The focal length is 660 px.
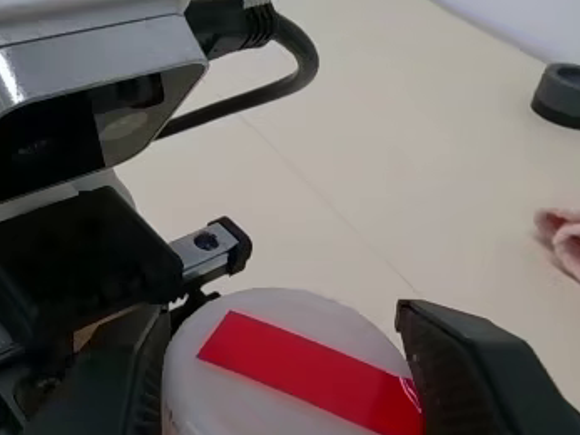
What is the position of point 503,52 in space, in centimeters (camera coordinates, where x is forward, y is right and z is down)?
(74.6, 22.6, -17.5)

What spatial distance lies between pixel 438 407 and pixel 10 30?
0.259ft

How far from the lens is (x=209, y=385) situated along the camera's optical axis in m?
0.088

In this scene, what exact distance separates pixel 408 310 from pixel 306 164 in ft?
1.258

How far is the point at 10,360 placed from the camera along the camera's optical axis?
0.127 metres

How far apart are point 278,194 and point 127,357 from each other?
36.2 cm

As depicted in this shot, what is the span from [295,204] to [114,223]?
11.31 inches

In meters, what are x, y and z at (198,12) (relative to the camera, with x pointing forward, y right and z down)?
(0.122, -0.017, -0.037)

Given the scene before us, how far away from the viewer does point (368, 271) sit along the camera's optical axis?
0.391m

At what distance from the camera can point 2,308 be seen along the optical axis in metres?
0.131

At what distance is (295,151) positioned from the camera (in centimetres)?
48.7

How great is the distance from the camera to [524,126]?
59.5 centimetres

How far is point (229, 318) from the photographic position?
0.098 m

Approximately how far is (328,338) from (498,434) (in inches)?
1.30

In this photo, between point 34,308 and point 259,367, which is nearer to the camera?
point 259,367

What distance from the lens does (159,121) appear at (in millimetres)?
126

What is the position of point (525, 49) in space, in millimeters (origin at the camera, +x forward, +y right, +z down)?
(762, 254, -181)

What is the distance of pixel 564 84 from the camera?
0.605 meters

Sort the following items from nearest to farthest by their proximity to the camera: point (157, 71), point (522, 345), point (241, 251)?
1. point (522, 345)
2. point (157, 71)
3. point (241, 251)

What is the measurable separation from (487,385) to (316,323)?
0.103 ft

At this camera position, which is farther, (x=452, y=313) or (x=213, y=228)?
(x=213, y=228)

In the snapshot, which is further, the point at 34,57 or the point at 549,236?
the point at 549,236

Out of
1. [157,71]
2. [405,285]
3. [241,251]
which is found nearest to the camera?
[157,71]
